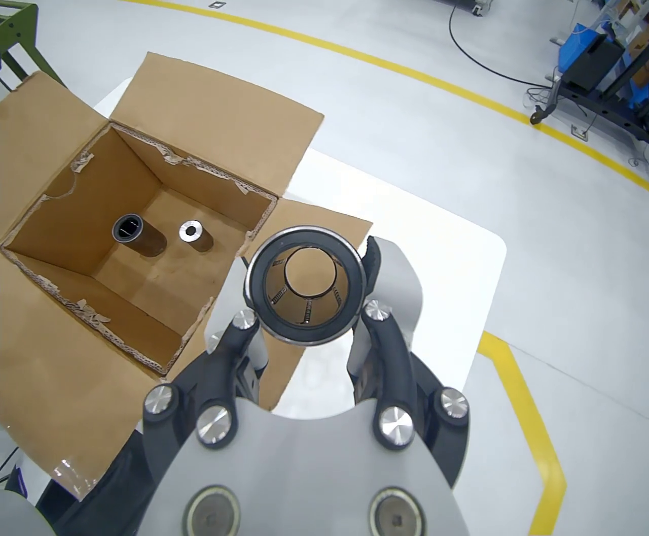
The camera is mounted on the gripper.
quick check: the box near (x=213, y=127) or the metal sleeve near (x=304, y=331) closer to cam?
metal sleeve
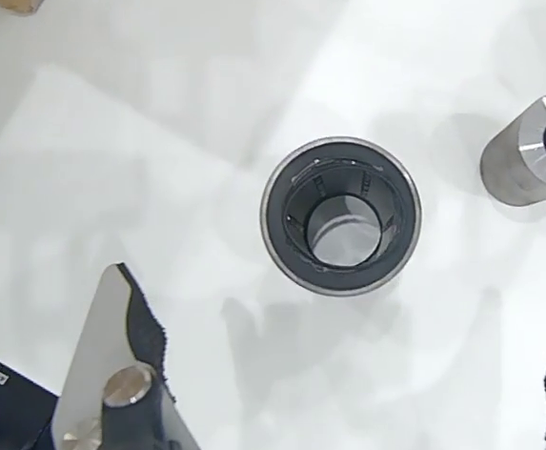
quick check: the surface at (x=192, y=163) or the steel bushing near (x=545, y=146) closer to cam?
steel bushing near (x=545, y=146)
